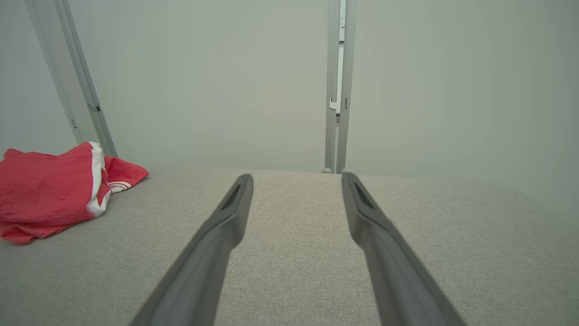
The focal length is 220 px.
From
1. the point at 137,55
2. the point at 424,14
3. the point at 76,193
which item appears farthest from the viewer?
the point at 137,55

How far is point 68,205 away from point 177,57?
0.631m

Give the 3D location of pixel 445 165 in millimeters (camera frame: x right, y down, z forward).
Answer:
(534, 8, 760)

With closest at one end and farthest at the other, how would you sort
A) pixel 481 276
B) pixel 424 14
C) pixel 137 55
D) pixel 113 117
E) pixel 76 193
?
pixel 481 276
pixel 76 193
pixel 424 14
pixel 137 55
pixel 113 117

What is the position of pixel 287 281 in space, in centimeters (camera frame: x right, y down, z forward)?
(-0.2, 13.9, 26.1)

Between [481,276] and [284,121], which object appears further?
[284,121]

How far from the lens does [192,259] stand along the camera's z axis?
6.6cm

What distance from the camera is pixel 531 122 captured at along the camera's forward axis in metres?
0.650

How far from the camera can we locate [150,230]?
35.1 cm

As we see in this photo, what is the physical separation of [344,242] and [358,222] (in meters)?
0.249

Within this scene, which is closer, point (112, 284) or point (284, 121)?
point (112, 284)

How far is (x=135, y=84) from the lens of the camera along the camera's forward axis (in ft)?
2.853

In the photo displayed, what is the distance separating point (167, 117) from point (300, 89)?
55.6 cm

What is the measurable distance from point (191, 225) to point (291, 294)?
19.8 centimetres

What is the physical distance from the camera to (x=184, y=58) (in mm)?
796

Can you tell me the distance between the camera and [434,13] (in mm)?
613

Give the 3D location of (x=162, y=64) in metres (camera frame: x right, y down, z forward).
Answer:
(-0.477, -0.365, 0.820)

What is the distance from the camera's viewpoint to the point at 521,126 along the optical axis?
66.0 centimetres

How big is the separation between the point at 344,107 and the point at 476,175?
1.657 feet

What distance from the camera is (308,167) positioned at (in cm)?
87.1

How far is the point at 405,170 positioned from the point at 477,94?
1.027ft

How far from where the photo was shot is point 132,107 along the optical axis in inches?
36.01

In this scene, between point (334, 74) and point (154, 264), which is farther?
point (334, 74)
